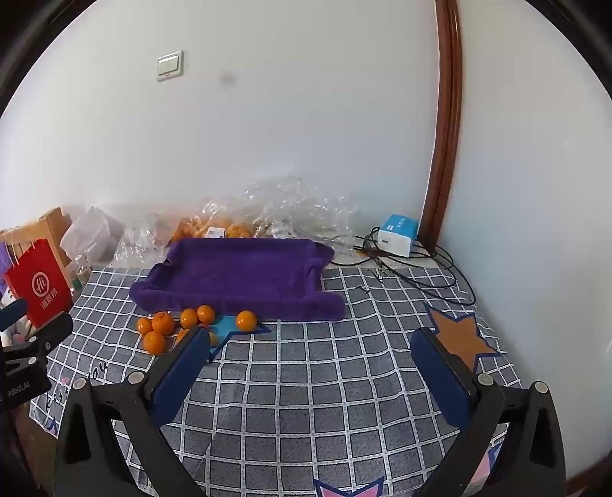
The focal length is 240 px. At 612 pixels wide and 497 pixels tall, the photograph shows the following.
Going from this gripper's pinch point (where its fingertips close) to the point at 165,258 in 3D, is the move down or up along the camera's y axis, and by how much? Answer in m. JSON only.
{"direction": "up", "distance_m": 0.041}

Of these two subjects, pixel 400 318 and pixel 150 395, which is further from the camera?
pixel 400 318

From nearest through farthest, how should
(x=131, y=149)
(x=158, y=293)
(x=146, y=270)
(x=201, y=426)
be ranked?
(x=201, y=426), (x=158, y=293), (x=146, y=270), (x=131, y=149)

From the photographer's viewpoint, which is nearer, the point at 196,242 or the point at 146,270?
the point at 146,270

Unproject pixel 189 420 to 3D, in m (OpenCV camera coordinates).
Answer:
(-0.153, 0.203, 0.219)

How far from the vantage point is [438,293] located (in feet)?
1.479

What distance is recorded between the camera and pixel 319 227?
61.4cm

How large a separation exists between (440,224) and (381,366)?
1.766 feet

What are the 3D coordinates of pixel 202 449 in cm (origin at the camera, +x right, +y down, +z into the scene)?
(-12.8, 22.6, 19.0)

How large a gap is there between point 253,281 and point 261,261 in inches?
2.75

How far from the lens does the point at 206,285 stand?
437 mm

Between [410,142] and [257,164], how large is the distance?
443mm

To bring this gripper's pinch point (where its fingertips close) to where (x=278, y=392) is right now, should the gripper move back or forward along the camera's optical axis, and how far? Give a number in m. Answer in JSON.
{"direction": "forward", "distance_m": 0.143}

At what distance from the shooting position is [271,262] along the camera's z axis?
51.5 centimetres

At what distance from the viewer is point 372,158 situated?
1.979 feet

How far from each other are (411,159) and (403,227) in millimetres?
223

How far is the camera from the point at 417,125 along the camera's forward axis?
1.801 ft

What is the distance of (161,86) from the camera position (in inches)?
16.86

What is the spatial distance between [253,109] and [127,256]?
0.498 metres

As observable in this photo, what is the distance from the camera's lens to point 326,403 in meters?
0.260

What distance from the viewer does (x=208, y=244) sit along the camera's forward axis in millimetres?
527

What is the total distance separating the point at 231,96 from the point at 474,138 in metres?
0.645

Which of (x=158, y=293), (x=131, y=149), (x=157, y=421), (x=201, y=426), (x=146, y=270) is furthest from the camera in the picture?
(x=131, y=149)

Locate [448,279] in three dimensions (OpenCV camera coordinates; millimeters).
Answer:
(329, 46, 493)

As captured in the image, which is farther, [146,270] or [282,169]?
[282,169]

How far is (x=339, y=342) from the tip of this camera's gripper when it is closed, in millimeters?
240

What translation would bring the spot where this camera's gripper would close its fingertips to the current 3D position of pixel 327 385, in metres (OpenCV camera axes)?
(0.023, 0.131, 0.155)
